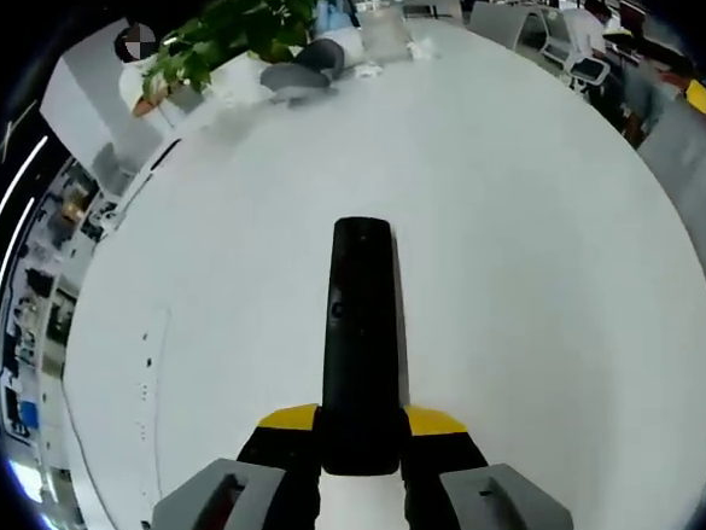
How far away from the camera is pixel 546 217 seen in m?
0.147

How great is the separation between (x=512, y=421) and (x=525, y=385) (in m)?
0.021

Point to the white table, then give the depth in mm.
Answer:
(544, 271), 130 mm

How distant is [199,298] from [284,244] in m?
0.095

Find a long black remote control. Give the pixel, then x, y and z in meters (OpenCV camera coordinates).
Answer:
(360, 331), at (0.003, 0.031, 0.118)

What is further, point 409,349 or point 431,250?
point 431,250

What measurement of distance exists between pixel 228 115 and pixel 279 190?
41.1 centimetres

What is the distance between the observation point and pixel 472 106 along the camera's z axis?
0.236 metres

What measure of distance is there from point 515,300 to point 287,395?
150 millimetres

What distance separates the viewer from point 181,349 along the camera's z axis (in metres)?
0.179

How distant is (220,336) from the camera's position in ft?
0.569

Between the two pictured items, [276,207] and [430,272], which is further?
[276,207]

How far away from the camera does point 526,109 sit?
0.711 ft

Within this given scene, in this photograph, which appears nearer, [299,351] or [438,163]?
[299,351]

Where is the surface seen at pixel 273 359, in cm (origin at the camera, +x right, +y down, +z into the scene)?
(-5.3, 6.1, 15.3)

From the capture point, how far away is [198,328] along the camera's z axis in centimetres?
18.4

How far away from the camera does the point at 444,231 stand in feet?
0.539

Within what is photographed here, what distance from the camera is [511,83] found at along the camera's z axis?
257 millimetres

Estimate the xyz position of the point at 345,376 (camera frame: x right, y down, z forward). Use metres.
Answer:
(-0.004, 0.050, 0.107)
